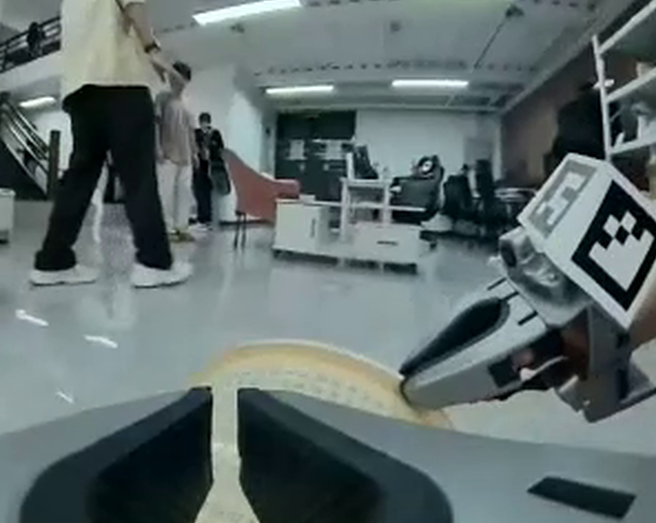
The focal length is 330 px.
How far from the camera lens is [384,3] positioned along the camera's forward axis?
342.7cm

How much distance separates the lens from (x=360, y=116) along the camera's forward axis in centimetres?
578.8

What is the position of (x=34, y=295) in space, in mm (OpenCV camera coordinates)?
(-1023, 155, 892)

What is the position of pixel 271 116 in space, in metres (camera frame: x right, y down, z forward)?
(-0.896, -2.535, 5.455)

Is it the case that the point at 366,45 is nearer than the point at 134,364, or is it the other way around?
the point at 134,364

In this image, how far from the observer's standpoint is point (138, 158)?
44.08 inches

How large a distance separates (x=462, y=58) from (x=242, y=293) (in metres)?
5.556

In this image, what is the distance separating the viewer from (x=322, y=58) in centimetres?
504.2

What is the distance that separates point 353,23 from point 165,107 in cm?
290.3

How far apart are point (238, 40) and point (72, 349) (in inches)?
199.07

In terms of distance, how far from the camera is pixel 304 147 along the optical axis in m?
5.589

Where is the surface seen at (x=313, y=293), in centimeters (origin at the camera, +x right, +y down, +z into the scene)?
(-6.2, 14.6, 154.2)

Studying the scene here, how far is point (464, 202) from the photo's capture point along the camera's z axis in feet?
17.962

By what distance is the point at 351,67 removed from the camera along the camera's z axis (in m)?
5.378

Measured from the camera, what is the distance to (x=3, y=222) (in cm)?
162.1

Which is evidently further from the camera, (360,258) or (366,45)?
(366,45)

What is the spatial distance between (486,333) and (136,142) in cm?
131.3

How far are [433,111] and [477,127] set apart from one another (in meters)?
0.898

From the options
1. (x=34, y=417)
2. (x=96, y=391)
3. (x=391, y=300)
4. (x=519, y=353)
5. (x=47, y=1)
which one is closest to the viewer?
(x=519, y=353)

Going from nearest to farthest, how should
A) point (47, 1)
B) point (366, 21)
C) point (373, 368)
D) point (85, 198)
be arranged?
point (373, 368) → point (85, 198) → point (47, 1) → point (366, 21)

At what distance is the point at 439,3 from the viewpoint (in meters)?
3.433

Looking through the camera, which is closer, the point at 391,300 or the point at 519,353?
the point at 519,353

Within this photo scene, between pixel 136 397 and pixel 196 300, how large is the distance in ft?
2.260
